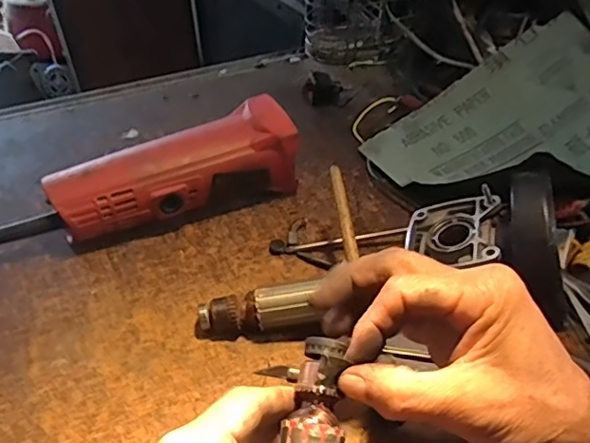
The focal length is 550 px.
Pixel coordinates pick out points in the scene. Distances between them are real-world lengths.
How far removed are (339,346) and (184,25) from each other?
60.42 inches

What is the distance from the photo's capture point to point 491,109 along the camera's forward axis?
0.539 meters

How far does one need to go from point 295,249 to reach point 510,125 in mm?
240

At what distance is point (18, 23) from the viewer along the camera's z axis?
2.058 m

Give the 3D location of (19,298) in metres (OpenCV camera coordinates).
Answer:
(-0.202, 0.058, 0.396)

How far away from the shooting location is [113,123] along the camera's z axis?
1.864 ft

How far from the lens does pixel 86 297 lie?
40.1cm

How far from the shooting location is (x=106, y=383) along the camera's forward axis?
34.7 cm

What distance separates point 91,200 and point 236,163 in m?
0.114

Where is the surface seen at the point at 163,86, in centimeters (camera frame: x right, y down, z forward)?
(-14.8, -14.6, 64.5)

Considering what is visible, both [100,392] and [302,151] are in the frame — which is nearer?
[100,392]

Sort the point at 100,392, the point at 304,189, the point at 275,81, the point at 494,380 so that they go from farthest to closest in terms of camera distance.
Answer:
the point at 275,81 → the point at 304,189 → the point at 100,392 → the point at 494,380

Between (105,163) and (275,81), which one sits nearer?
(105,163)

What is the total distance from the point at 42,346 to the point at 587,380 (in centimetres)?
32.9

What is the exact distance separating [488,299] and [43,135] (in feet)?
1.534

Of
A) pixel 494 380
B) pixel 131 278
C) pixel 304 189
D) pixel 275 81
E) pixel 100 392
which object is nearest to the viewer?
pixel 494 380

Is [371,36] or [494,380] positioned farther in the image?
[371,36]

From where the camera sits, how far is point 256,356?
1.210 ft

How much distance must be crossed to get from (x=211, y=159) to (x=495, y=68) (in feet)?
0.958

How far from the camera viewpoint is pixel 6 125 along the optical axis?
559mm

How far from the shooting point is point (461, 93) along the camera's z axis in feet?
1.810

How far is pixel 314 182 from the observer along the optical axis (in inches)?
20.00

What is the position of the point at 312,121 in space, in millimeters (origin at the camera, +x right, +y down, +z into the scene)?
(16, -98, 581)
